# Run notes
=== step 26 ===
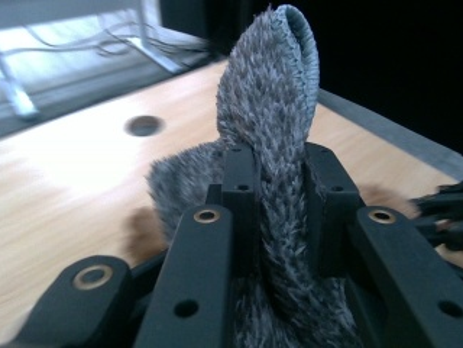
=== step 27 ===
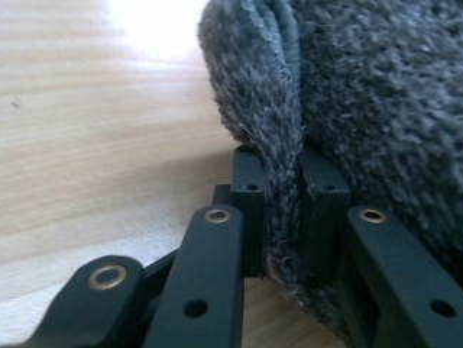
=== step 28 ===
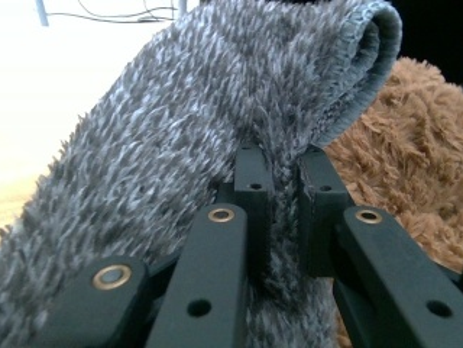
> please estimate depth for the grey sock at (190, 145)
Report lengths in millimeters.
104 millimeters
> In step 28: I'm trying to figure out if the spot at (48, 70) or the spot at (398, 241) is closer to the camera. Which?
the spot at (398, 241)
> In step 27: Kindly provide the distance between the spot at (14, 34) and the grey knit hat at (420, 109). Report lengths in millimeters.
213 millimeters
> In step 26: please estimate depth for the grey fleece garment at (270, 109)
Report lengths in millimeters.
109 millimeters
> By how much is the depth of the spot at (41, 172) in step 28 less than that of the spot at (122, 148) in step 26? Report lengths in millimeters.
180 millimeters
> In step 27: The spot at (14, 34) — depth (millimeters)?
187 millimeters
